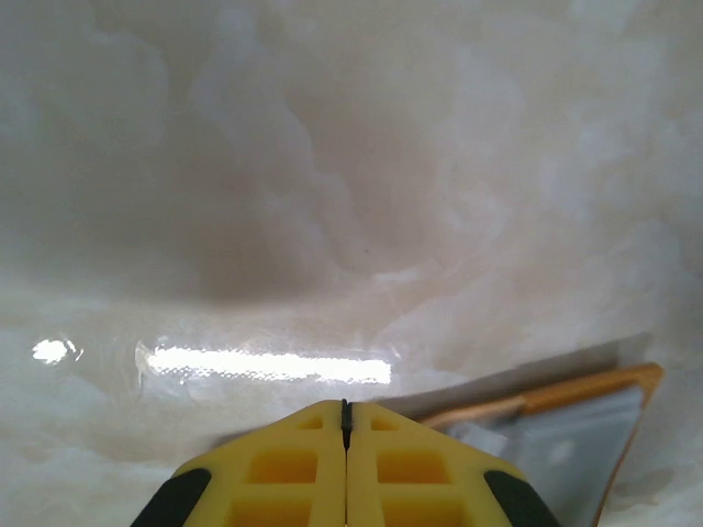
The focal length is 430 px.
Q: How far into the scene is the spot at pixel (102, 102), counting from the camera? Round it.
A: 8 centimeters
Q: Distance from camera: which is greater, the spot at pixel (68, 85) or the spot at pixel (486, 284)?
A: the spot at pixel (486, 284)
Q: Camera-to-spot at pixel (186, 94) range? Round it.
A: 9 centimeters
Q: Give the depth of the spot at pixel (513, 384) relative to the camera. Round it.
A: 15 centimeters
